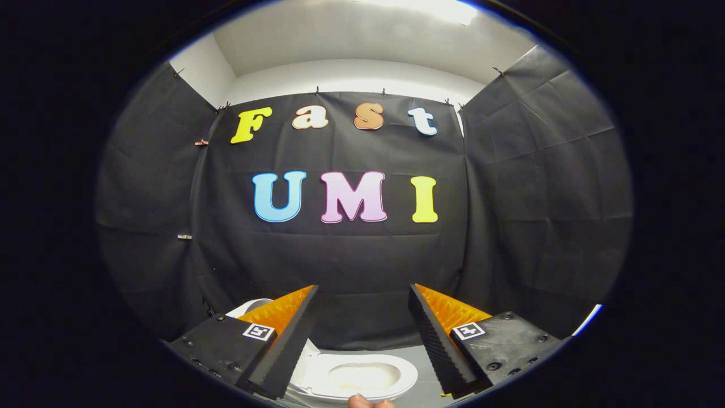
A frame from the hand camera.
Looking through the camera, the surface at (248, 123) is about 38.6in away.
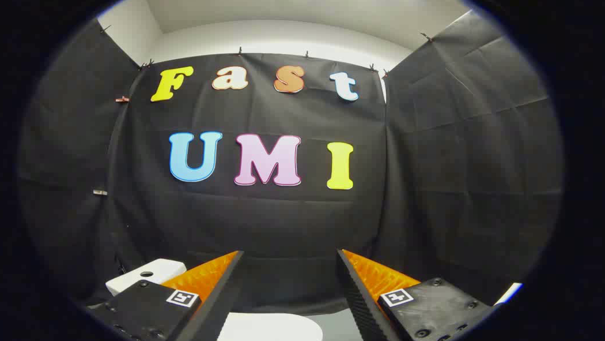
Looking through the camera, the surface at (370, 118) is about 46.4in away.
